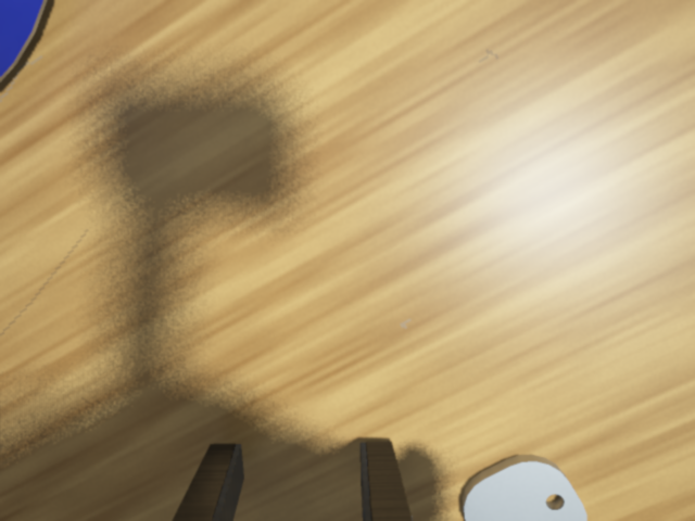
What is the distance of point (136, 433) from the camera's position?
4.56 inches

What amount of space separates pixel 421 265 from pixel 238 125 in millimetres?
49

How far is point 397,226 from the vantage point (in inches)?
4.02

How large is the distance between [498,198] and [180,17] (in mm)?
75

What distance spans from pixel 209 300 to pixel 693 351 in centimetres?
10.5

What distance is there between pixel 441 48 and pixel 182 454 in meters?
0.108

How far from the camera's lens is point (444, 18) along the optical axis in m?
0.095

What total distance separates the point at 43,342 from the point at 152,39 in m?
0.073

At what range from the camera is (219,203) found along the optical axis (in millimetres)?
105

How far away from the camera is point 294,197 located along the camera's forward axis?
10.3cm

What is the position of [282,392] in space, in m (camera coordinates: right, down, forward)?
(-0.015, 0.030, 0.111)

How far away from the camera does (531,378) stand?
4.15 inches

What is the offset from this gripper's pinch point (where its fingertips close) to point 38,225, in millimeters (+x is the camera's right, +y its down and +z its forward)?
(-59, -54, -1)

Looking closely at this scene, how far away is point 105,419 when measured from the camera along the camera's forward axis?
11.6 cm

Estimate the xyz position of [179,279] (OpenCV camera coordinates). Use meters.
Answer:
(-0.038, 0.004, 0.108)

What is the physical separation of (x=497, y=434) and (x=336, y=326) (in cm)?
4.4

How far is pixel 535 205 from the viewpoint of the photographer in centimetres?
9.9

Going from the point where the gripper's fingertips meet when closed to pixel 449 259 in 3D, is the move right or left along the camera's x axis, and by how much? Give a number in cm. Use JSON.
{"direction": "right", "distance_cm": 3.2}

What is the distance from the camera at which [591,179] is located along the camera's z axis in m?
0.097

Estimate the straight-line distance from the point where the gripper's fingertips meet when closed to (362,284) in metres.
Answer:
0.043

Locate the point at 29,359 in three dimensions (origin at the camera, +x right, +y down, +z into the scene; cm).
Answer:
(-7.6, 2.4, 11.5)
